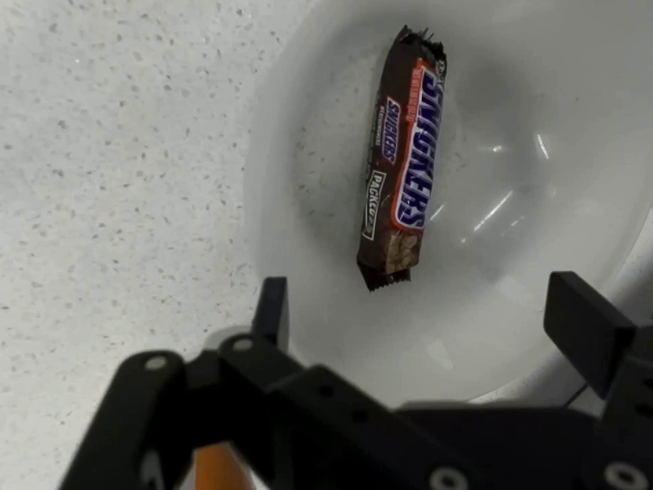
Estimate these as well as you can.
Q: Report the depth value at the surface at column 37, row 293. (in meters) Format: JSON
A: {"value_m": 0.223}
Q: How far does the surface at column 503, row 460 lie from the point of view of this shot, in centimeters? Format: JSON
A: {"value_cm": 8.5}
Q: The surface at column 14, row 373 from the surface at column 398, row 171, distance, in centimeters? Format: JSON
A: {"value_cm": 20.4}
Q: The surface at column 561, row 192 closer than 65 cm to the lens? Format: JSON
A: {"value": true}
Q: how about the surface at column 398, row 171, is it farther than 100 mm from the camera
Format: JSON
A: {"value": true}
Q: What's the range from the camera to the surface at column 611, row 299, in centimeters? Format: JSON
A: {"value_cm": 41.0}
